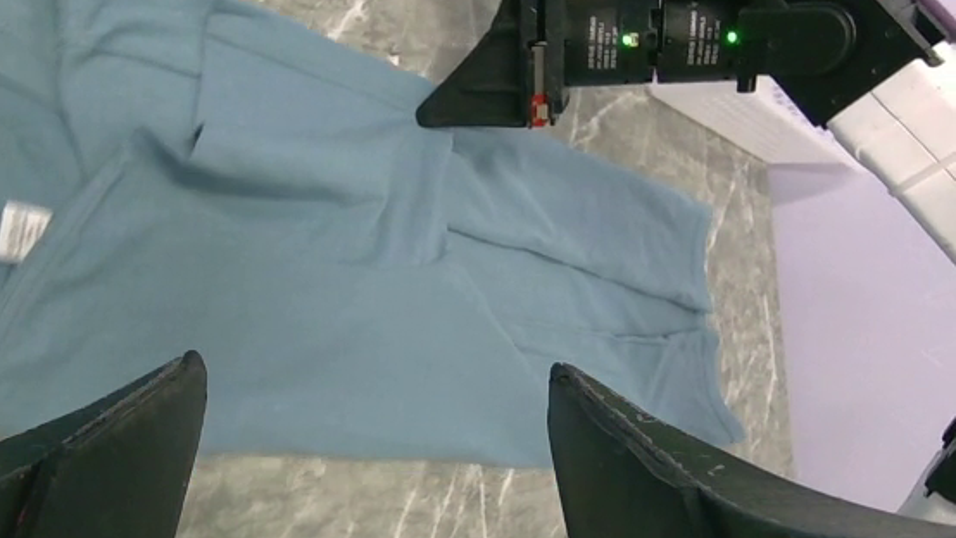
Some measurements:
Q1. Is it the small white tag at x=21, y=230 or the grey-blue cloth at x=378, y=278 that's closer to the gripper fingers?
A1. The small white tag.

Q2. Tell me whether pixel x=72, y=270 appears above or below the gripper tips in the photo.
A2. Above.

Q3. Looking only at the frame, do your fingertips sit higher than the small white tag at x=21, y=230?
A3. No.

